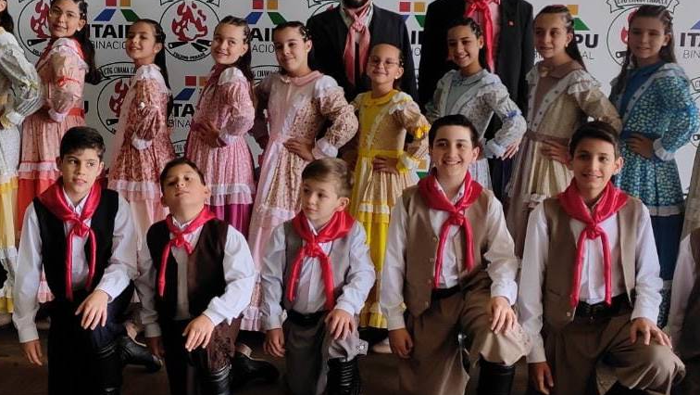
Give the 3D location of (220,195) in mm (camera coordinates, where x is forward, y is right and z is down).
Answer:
(3626, -547, -10)

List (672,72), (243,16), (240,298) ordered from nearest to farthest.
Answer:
1. (240,298)
2. (672,72)
3. (243,16)

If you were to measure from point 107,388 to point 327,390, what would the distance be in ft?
2.43

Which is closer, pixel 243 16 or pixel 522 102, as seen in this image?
pixel 522 102

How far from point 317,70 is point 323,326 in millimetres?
1400

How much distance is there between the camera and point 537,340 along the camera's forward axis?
2.83m

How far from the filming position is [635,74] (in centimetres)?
354

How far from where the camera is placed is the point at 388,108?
3521 millimetres

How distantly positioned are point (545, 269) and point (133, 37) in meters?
2.03

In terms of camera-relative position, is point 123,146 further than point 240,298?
Yes

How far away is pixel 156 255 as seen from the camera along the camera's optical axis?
291 cm

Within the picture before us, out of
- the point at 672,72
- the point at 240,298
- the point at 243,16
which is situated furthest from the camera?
the point at 243,16

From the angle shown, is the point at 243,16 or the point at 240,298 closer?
the point at 240,298

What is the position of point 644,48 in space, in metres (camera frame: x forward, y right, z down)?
(3.48, 1.16, -0.58)

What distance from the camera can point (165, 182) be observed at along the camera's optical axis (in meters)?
2.86

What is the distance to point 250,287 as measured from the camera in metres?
2.87

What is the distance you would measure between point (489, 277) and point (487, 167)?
829mm

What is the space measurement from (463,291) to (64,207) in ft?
4.55

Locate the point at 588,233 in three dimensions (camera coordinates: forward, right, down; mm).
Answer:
(2804, 759, 114)

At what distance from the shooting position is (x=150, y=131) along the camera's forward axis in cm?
365

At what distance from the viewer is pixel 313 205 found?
293cm

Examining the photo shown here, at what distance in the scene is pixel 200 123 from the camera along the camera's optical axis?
3.67 m

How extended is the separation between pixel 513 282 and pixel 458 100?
3.24 ft
